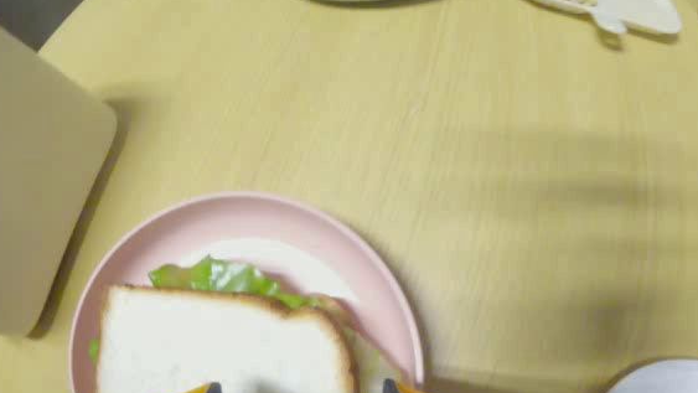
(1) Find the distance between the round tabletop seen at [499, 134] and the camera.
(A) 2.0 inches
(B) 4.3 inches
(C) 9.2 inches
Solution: (C) 9.2 inches
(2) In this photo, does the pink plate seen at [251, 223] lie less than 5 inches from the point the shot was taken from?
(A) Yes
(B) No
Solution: (B) No
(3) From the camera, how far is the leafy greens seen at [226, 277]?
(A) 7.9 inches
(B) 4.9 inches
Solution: (A) 7.9 inches
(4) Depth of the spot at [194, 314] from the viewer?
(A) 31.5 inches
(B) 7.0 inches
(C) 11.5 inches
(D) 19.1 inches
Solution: (B) 7.0 inches
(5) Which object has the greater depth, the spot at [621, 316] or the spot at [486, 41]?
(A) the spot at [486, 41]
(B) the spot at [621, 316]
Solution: (A) the spot at [486, 41]
